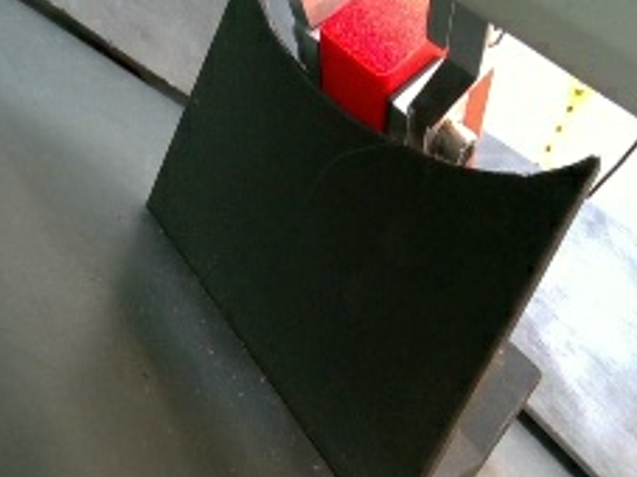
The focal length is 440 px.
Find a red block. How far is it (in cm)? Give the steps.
Position in the image: (377, 43)
Edges: (341, 10), (416, 69)
Apparent size = √((416 - 341)² + (69 - 10)²) = 95 px
True size ≈ 2.6 cm
Depth = focal length · true size / apparent size = 440 · 2.6 / 95 = 12.0 cm
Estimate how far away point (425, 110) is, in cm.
11.1
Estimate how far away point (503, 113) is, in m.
0.555
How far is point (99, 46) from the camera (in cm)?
31.6
